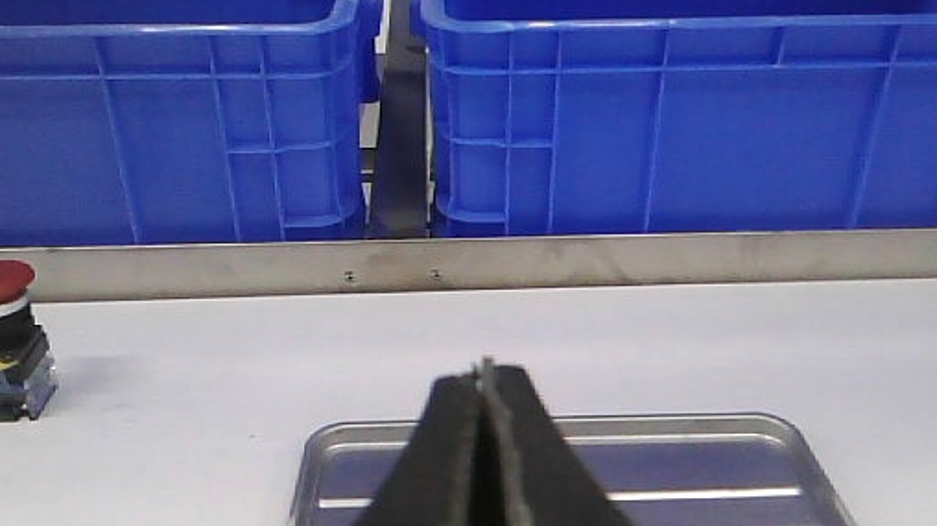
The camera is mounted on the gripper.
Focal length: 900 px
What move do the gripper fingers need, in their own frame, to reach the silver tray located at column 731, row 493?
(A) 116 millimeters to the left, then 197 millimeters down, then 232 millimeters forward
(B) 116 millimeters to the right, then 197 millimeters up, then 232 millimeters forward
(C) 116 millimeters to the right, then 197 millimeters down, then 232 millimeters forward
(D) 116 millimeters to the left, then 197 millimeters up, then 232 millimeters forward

(C)

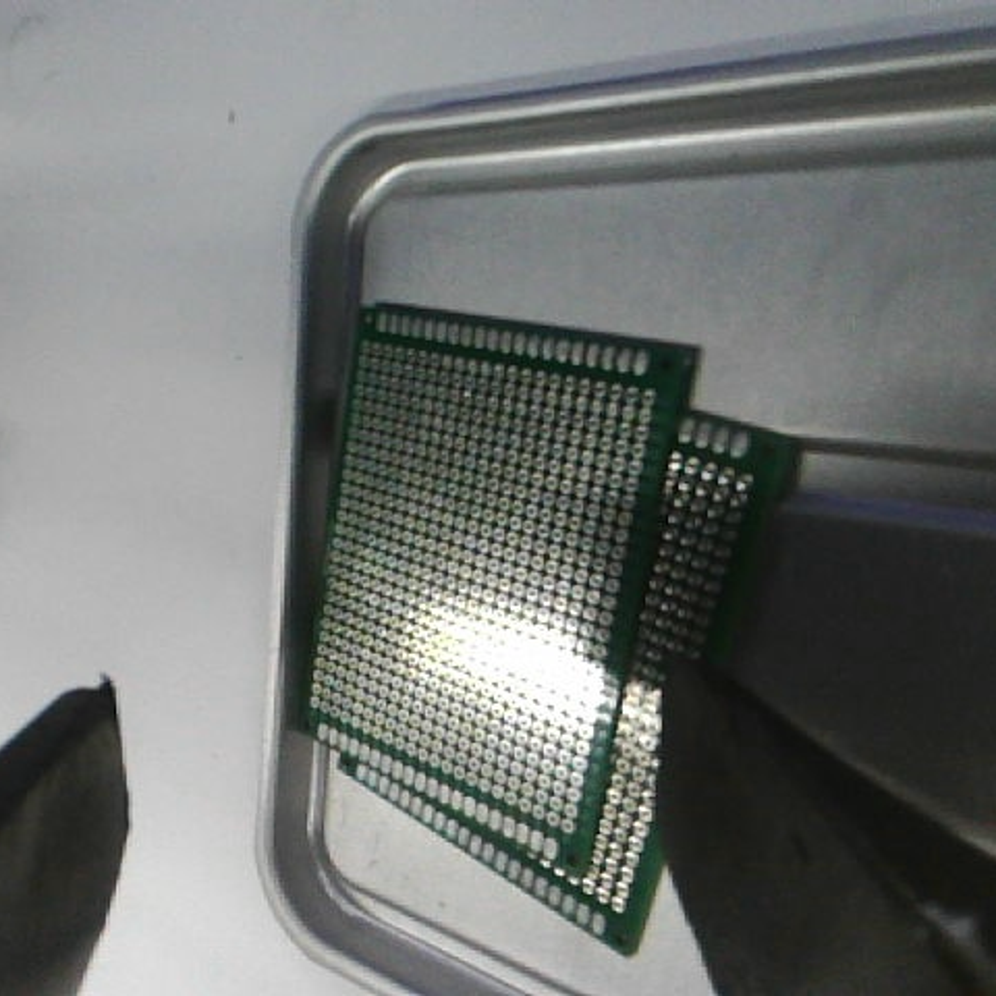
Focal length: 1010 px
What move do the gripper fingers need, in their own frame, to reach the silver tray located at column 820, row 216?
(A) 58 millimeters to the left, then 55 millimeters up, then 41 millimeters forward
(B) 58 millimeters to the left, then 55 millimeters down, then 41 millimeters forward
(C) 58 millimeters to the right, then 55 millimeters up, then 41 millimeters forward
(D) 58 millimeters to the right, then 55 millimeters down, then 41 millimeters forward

(C)

